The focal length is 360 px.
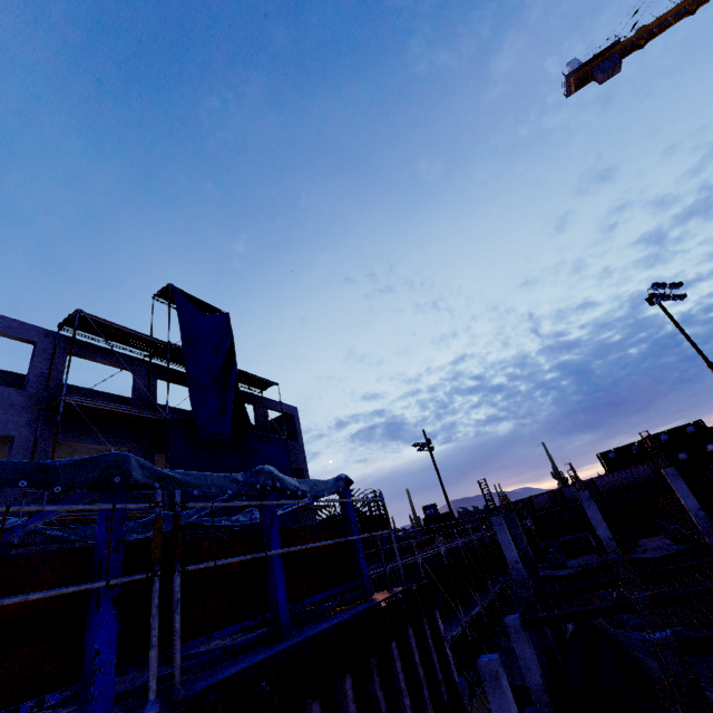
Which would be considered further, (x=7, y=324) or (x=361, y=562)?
(x=7, y=324)

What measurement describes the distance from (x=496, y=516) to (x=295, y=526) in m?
20.2

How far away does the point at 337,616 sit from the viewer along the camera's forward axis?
436 centimetres

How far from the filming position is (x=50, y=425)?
13.5 m

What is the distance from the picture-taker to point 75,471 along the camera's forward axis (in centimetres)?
280

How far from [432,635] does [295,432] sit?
22.3 metres

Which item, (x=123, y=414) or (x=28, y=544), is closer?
(x=28, y=544)

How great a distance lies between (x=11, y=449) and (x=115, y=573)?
45.6ft

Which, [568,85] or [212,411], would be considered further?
[568,85]

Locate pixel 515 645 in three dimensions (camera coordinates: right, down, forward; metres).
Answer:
(6.78, 12.35, 15.23)

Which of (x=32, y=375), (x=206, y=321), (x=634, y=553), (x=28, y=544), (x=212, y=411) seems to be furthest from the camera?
(x=634, y=553)

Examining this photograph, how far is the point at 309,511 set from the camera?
2345 centimetres

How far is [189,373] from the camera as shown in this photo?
58.0 feet

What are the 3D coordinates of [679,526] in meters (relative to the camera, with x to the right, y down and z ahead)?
(25.35, 13.35, 28.02)

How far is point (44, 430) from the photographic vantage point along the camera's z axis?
43.6 ft

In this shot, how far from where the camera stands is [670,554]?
68.7ft

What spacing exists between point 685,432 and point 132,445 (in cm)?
5846

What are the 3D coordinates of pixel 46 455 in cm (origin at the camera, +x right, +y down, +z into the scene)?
(-1133, 360, 1302)

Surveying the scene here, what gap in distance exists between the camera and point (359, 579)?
5316 mm

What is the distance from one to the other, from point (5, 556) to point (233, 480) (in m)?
1.94

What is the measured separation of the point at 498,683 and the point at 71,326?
20.9m

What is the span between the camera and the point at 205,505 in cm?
334

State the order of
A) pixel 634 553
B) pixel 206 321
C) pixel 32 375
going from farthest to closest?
pixel 634 553 > pixel 206 321 > pixel 32 375
